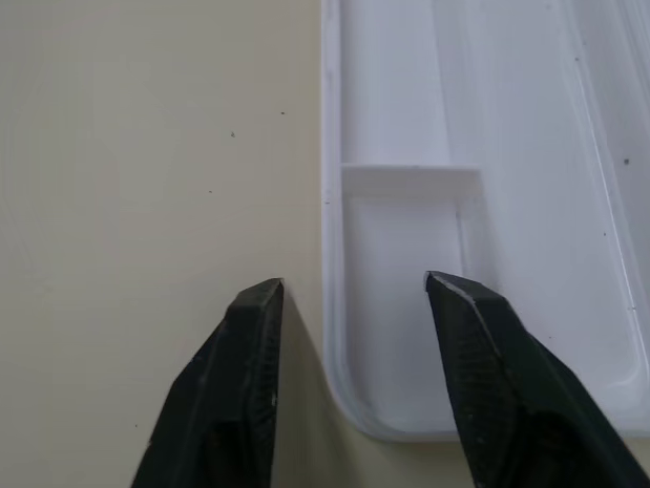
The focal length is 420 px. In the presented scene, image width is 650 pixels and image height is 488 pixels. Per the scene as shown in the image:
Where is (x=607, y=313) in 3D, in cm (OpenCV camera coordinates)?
(7.8, 1.9, 11.3)

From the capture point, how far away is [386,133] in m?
0.12

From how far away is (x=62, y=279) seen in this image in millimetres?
104

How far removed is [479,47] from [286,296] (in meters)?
0.11

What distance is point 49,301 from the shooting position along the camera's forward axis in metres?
0.10

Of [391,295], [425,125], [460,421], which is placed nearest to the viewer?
[460,421]

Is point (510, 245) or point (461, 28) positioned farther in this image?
point (461, 28)

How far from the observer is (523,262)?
11.4 cm

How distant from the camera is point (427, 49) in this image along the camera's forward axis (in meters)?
0.14

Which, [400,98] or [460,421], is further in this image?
[400,98]

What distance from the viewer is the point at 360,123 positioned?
124 millimetres

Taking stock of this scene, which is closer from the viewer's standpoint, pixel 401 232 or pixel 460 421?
pixel 460 421

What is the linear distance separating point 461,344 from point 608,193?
0.08 meters

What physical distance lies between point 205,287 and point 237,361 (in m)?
0.04

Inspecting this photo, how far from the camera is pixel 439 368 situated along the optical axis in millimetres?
101

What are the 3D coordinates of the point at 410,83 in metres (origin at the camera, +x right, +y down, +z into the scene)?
(0.027, -0.051, 0.132)

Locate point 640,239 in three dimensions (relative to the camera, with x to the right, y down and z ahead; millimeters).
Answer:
(93, -1, 121)

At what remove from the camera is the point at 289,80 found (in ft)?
0.43

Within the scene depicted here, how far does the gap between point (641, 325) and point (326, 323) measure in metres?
0.09

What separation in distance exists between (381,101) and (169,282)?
3.25 inches

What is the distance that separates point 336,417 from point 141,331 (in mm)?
52

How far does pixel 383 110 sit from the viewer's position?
127 mm

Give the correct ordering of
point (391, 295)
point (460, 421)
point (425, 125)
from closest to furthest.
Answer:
point (460, 421) < point (391, 295) < point (425, 125)
